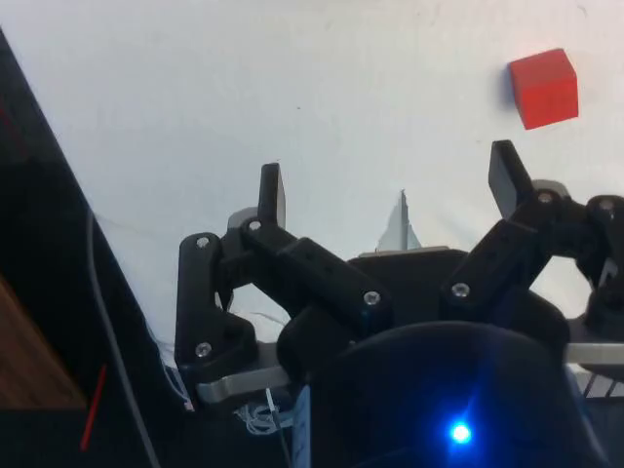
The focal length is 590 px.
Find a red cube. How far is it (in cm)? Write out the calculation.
Location: (544, 89)
Opposite edges: (533, 55), (552, 122)
Size in pixels = √((552 - 533)² + (122 - 55)²) = 70 px
True size ≈ 6.6 cm
Depth = focal length × true size / size in pixels = 590 × 6.6 / 70 = 55.6 cm
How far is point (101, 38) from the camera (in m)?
0.561
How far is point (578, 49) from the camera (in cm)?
56.3
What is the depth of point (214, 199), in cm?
71.0
